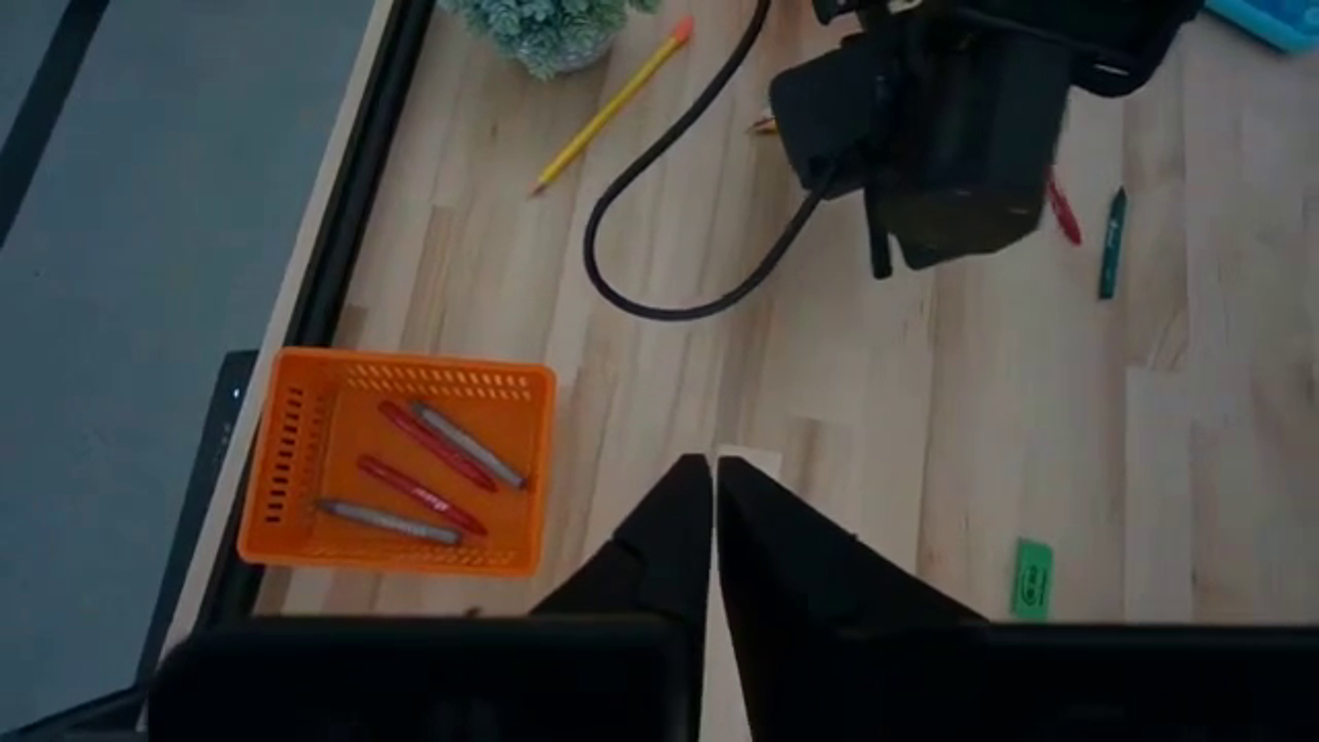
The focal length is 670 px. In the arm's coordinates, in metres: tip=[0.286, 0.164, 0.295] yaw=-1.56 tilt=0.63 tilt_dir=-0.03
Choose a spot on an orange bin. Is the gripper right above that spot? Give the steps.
Orange bin: pixel (326, 425)
Going straight down, the gripper lands at: (669, 547)
Offset right in the image: about -0.205 m
Offset up in the image: about 0.070 m
Image right, in the arm's axes = (cos(yaw), sin(yaw)) = (cos(-1.56), sin(-1.56)) = (0.011, -1.000)
Image up, in the arm's axes = (-sin(yaw), cos(yaw)) = (1.000, 0.011)
Move = offset right * image right + offset up * image up = -0.205 * (0.011, -1.000) + 0.070 * (1.000, 0.011) = (0.068, 0.206) m
Goal = tip + move = (0.286, 0.164) + (0.068, 0.206) = (0.354, 0.370) m
Distance to move = sqrt(0.068^2 + 0.206^2) = 0.217 m
Lined up (within 0.02 m)? 0.217 >= 0.02, so no
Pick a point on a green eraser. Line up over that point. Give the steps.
Green eraser: pixel (1033, 586)
Going straight down, the gripper lands at: (669, 547)
Offset right in the image: about 0.232 m
Offset up in the image: about -0.026 m
Image right, in the arm's axes = (cos(yaw), sin(yaw)) = (cos(-1.56), sin(-1.56)) = (0.011, -1.000)
Image up, in the arm's axes = (-sin(yaw), cos(yaw)) = (1.000, 0.011)
Move = offset right * image right + offset up * image up = 0.232 * (0.011, -1.000) + (-0.026) * (1.000, 0.011) = (-0.023, -0.232) m
Goal = tip + move = (0.286, 0.164) + (-0.023, -0.232) = (0.263, -0.068) m
Distance to move = sqrt((-0.023)^2 + (-0.232)^2) = 0.233 m
Lined up to begin with (within 0.02 m)? 0.233 >= 0.02, so no
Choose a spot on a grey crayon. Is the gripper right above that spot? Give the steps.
Grey crayon: pixel (433, 419)
Going straight down, the gripper lands at: (669, 547)
Offset right in the image: about -0.141 m
Offset up in the image: about 0.075 m
Image right, in the arm's axes = (cos(yaw), sin(yaw)) = (cos(-1.56), sin(-1.56)) = (0.011, -1.000)
Image up, in the arm's axes = (-sin(yaw), cos(yaw)) = (1.000, 0.011)
Move = offset right * image right + offset up * image up = -0.141 * (0.011, -1.000) + 0.075 * (1.000, 0.011) = (0.073, 0.142) m
Goal = tip + move = (0.286, 0.164) + (0.073, 0.142) = (0.359, 0.306) m
Distance to move = sqrt(0.073^2 + 0.142^2) = 0.160 m
Lined up (within 0.02 m)? 0.160 >= 0.02, so no
